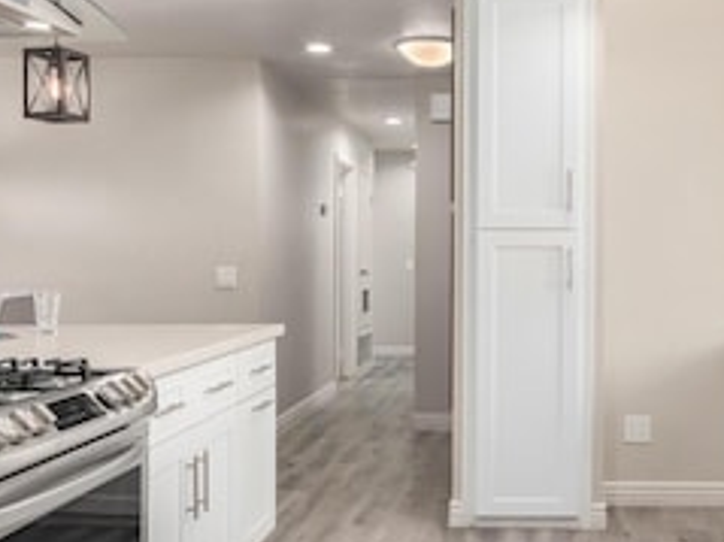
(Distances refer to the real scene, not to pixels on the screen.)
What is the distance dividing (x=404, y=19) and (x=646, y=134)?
4.72 ft

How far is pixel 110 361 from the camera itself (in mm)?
2828

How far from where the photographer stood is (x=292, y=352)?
6.91m

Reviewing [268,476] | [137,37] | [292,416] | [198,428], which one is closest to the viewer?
[198,428]

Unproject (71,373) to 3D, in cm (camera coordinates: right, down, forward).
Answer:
(-69, 25, 248)

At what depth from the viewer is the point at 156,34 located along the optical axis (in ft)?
18.3

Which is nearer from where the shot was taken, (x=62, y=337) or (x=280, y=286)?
(x=62, y=337)

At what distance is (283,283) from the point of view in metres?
6.70

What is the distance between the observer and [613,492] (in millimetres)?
4409

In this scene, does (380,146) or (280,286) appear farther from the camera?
(380,146)

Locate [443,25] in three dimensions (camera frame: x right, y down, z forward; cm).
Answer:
(45, -133, 508)

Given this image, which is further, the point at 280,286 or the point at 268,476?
the point at 280,286

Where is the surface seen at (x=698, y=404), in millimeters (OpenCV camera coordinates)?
(1594, 633, 4324)

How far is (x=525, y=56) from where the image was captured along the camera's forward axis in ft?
13.2

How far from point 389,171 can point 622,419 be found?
7.51 meters

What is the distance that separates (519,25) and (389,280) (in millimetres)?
7437

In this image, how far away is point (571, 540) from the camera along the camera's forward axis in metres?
3.94

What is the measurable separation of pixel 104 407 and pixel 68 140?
14.3ft

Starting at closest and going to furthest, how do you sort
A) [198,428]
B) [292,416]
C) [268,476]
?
[198,428], [268,476], [292,416]

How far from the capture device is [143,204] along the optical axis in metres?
6.33

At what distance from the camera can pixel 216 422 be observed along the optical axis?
3.35 meters

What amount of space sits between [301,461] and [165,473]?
2862mm

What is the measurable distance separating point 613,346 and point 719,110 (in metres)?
1.23
